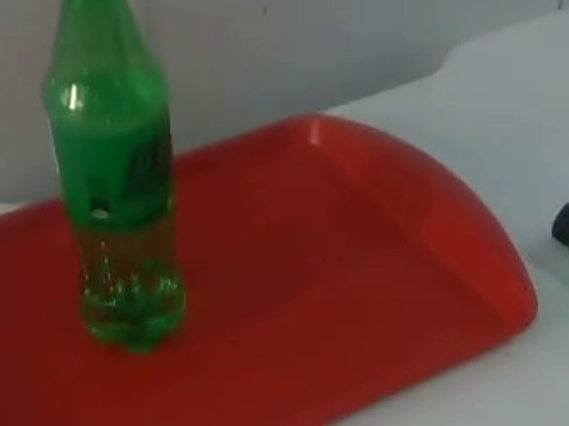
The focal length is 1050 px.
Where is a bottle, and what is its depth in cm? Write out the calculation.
Position in the image: (107, 100)
Endpoints: (53, 145), (168, 124)
Apparent size = sqrt((168 - 53)^2 + (145 - 124)^2) = 117 px
Actual size: about 5.7 cm
Distance = focal length * actual size / apparent size = 1050 * 5.7 / 117 = 51.2 cm
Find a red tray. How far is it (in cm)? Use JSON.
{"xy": [351, 272], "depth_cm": 65.6}
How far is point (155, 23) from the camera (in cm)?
71.2
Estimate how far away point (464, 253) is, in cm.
65.6
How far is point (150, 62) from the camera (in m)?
0.51
